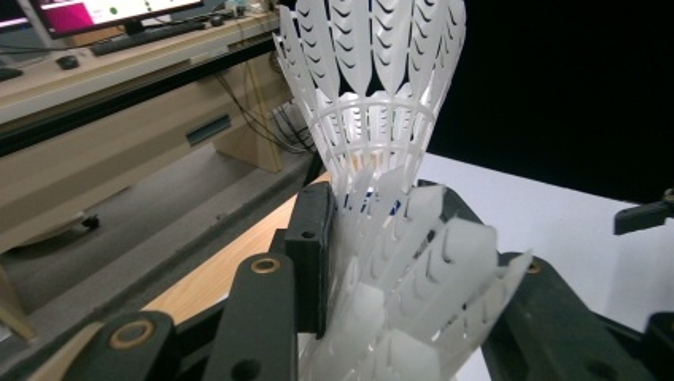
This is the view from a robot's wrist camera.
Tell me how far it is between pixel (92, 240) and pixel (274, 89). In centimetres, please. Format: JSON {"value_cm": 108.5}
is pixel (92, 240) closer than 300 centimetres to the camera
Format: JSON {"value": true}
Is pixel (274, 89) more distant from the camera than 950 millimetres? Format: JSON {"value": true}
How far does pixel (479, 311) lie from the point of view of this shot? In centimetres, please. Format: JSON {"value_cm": 6.1}
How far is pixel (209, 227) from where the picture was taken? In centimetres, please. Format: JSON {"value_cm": 151.5}
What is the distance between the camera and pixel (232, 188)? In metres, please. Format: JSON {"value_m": 1.746}
